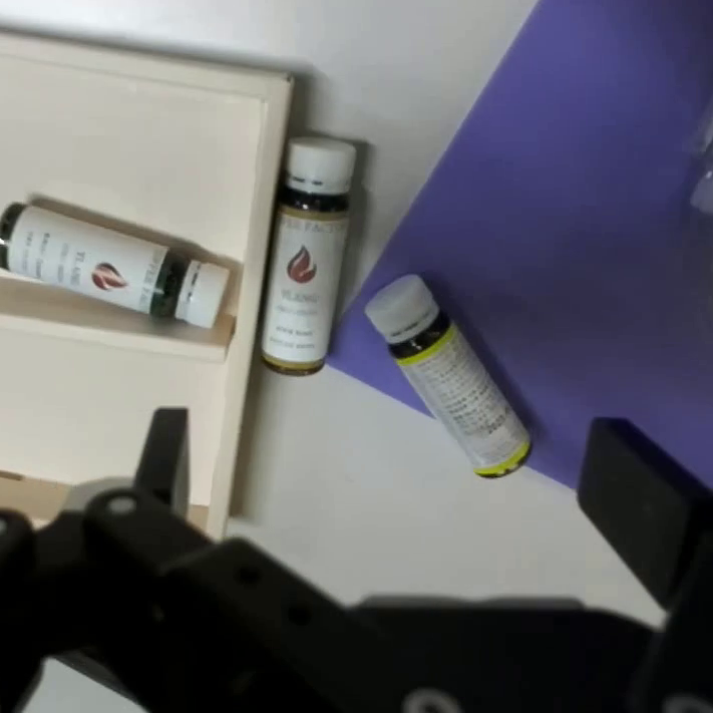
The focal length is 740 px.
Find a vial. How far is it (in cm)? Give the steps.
Location: (437, 360)
Opposite edges: (386, 287), (514, 470)
Apparent size = sqrt((514 - 386)**2 + (470 - 287)**2) = 223 px
Real size ~ 8.0 cm
Distance = focal length * real size / apparent size = 740 * 8.0 / 223 = 26.5 cm
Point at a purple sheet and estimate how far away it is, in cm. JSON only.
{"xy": [541, 238], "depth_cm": 24.6}
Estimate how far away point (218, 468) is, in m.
0.280
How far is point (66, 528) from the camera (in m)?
0.116
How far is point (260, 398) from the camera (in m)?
0.285
